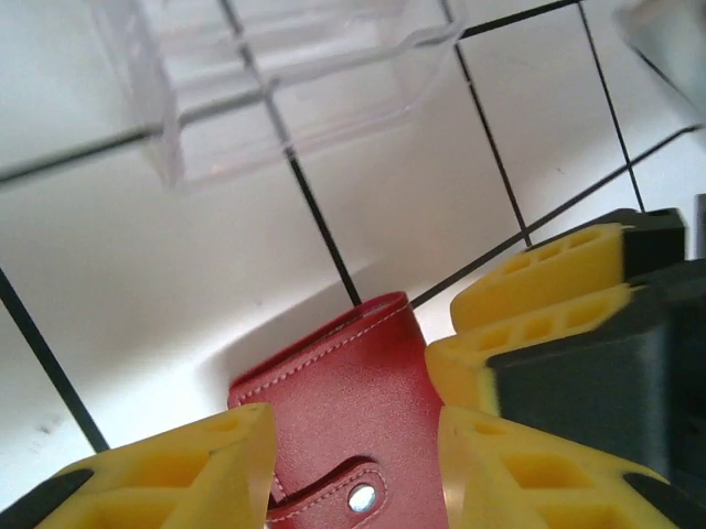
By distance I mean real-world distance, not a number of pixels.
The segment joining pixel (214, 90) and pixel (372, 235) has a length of 8 cm.
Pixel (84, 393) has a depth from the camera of 13 cm.
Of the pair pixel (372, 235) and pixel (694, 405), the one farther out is pixel (372, 235).
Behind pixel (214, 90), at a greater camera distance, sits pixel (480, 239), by 5 cm.
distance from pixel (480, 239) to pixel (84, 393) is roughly 17 cm
